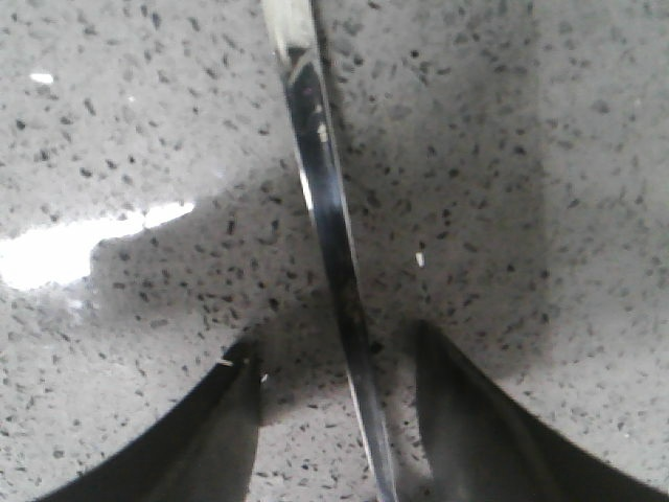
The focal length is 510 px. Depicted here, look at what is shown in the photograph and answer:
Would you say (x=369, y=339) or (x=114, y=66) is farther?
(x=369, y=339)

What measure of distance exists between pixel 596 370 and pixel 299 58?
0.346ft

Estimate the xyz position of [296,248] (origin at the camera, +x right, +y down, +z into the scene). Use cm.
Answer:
(-0.8, 0.2, 11.5)

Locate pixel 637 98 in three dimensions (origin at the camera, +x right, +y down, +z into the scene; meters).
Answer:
(0.065, -0.030, 0.110)

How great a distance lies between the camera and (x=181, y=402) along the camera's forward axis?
0.087m

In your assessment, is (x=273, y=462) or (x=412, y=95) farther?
(x=273, y=462)

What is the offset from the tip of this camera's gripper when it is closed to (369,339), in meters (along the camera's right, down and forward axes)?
(0.006, -0.008, 0.008)

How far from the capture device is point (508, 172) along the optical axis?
113 mm

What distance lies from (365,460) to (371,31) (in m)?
0.104

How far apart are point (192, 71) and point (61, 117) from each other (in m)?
0.028

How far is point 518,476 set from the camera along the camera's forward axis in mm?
65

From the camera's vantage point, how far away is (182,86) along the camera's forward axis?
0.103m

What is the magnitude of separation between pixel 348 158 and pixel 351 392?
0.192ft

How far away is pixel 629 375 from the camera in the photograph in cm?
13.3

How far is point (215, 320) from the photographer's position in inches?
4.71

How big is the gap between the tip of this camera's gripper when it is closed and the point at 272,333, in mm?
20

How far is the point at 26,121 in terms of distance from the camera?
0.103 metres

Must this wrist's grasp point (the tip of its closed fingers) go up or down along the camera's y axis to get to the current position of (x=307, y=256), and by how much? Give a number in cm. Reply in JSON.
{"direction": "up", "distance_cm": 2.8}

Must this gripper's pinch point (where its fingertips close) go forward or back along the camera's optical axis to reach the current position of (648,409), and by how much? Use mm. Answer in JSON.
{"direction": "forward", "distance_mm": 21}

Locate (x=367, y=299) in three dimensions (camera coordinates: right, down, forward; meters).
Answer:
(0.008, 0.014, 0.121)

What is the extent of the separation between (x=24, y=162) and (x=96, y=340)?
0.137 feet

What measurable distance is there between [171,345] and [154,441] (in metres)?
0.047

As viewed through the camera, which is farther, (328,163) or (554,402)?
(554,402)

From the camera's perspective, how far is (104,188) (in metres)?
0.108

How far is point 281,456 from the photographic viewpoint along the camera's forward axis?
133 mm
